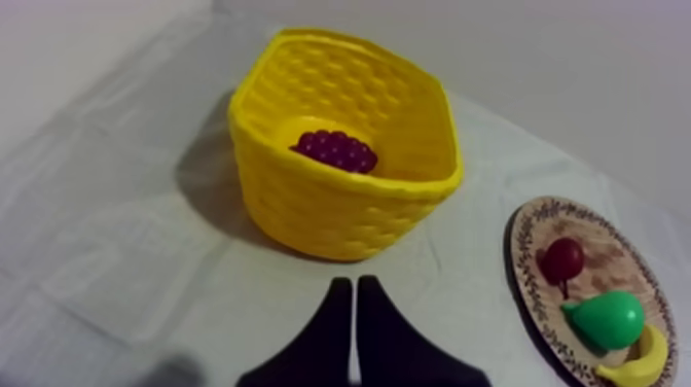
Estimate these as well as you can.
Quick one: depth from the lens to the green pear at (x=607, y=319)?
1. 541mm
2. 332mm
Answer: 2. 332mm
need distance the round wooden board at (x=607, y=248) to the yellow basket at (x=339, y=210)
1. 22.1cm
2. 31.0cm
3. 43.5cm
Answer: 3. 43.5cm
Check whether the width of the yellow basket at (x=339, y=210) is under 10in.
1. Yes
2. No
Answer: 1. Yes
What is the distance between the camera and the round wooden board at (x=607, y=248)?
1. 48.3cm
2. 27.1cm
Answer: 1. 48.3cm
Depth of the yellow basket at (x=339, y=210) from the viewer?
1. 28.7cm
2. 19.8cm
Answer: 1. 28.7cm
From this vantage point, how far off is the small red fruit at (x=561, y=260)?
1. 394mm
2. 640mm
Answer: 1. 394mm
